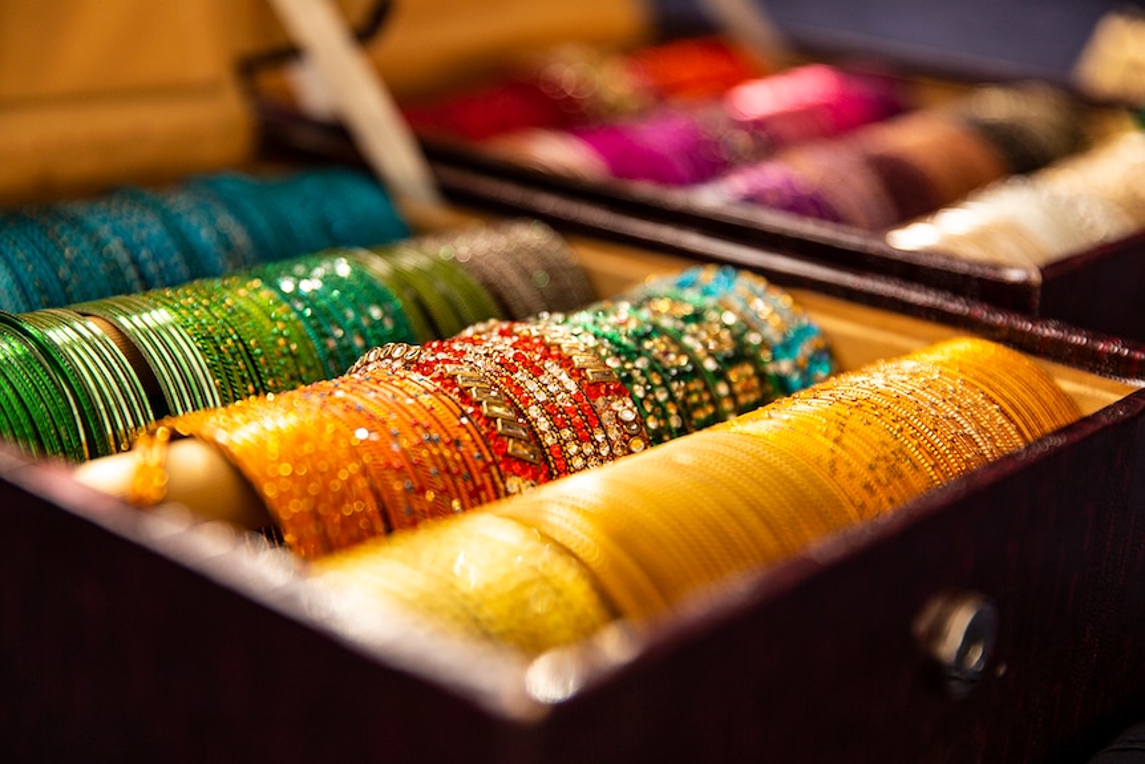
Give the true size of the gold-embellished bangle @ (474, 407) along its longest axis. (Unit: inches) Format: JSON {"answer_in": 2.5}
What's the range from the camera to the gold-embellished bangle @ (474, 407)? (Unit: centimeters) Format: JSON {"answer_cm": 65.9}
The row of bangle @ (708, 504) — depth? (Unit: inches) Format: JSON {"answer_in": 23.4}
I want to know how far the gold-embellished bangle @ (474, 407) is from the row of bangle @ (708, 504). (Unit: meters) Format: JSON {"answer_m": 0.098}
